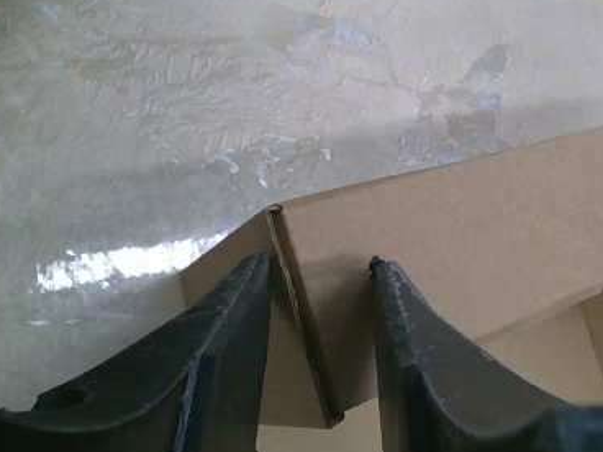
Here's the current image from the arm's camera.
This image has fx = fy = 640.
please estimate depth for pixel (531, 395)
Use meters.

Depth: 0.074 meters.

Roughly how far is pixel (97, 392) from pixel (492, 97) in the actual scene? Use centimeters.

Approximately 26.2 centimeters.

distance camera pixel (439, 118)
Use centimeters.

28.4 centimeters, roughly.

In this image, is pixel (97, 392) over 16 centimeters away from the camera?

Nope

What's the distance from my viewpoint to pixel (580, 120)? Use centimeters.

About 32.0 centimeters.

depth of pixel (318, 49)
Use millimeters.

266 millimeters.

